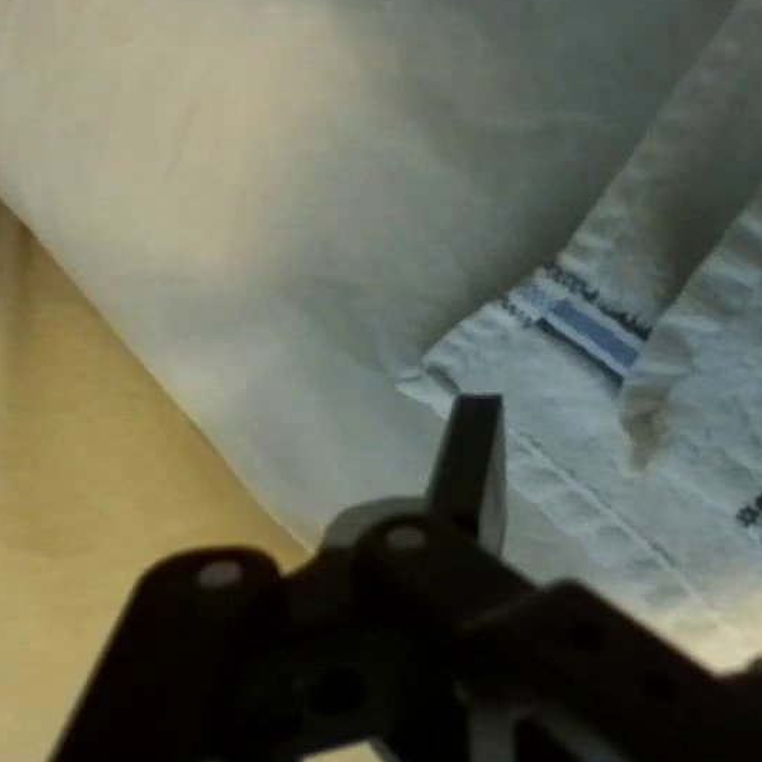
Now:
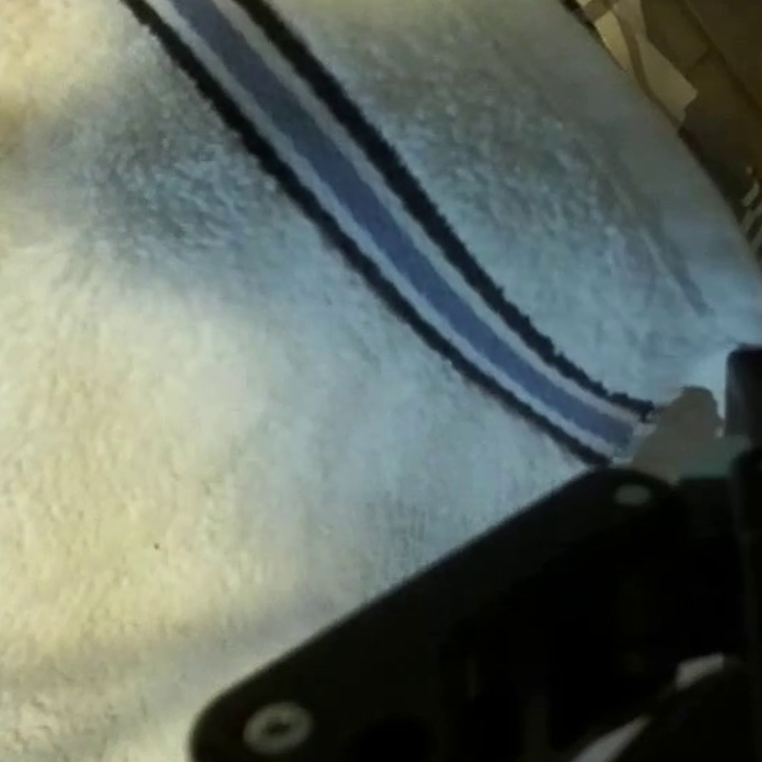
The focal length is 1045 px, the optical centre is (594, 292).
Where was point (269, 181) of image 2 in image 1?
out of view
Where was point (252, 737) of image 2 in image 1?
on the gripper
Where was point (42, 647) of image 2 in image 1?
out of view
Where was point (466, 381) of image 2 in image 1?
out of view
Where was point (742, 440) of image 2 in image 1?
on the gripper
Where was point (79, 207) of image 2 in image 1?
out of view
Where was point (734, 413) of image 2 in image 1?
on the gripper
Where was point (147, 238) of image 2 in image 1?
out of view
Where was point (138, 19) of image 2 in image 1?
out of view
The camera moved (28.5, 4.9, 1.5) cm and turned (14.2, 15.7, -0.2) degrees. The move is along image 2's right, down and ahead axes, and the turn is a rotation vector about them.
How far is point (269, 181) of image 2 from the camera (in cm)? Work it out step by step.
Match in image 1: out of view, so can't triangulate
Depth by eye ≈ 20.9 cm
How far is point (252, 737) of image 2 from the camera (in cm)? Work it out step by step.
Match in image 1: it moves with the camera, so can't triangulate
Depth by eye ≈ 8.4 cm
